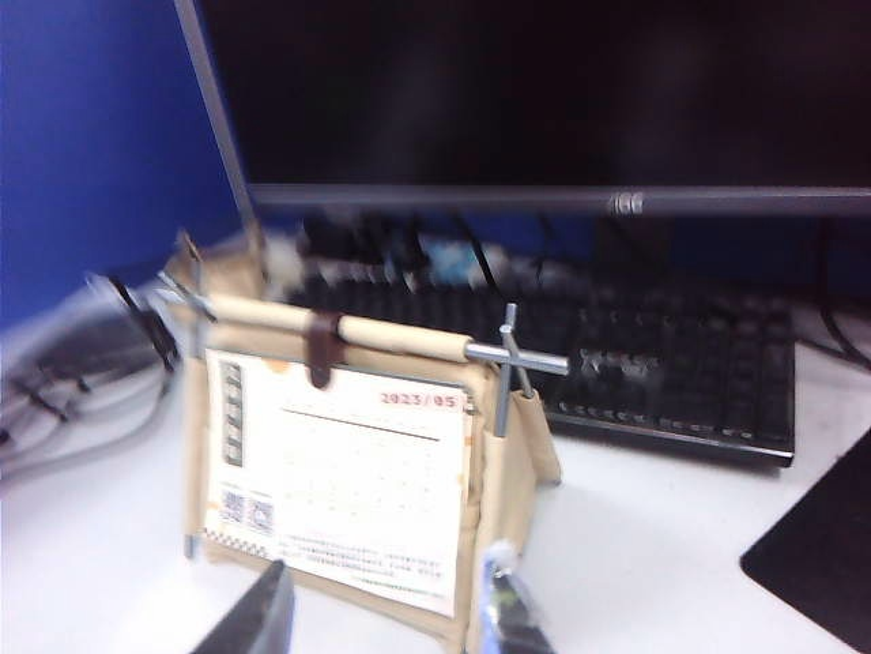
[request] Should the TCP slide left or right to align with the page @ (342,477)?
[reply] left
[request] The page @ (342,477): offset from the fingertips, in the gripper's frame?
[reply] 4.7 cm left / 15.2 cm down / 16.8 cm forward
